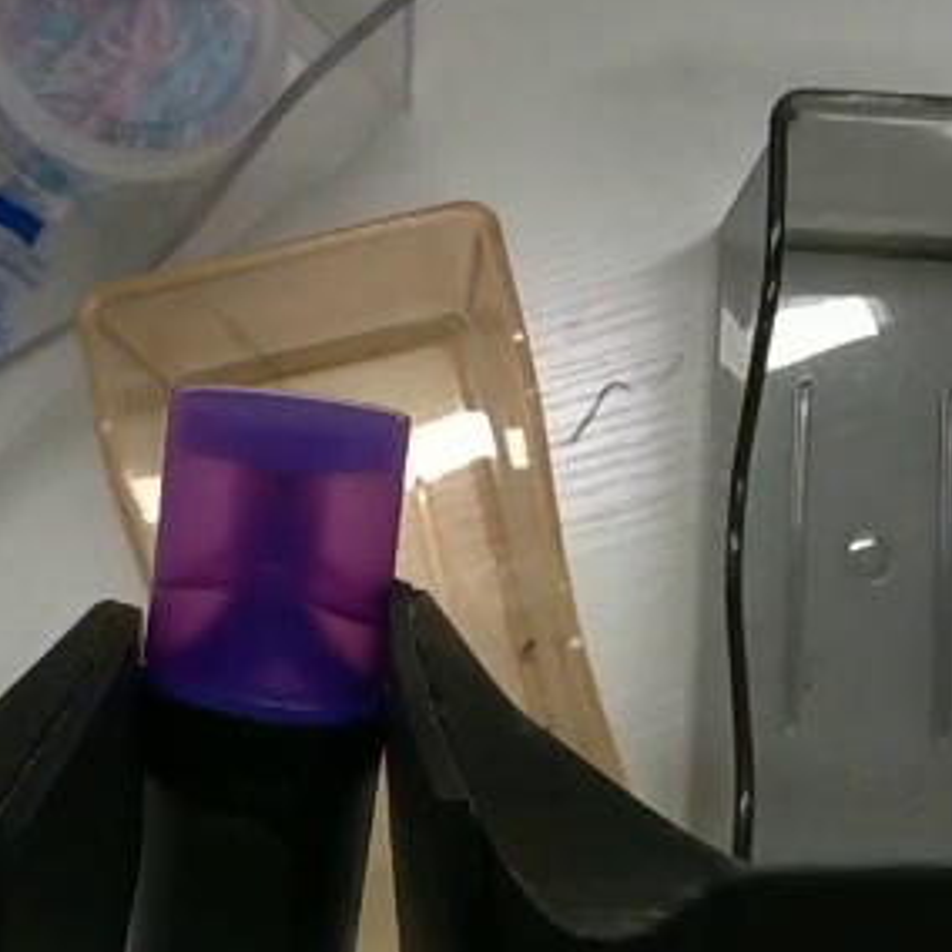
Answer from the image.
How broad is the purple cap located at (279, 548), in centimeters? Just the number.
2.4
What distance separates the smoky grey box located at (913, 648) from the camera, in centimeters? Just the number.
28.5
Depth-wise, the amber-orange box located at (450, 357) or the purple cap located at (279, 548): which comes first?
purple cap
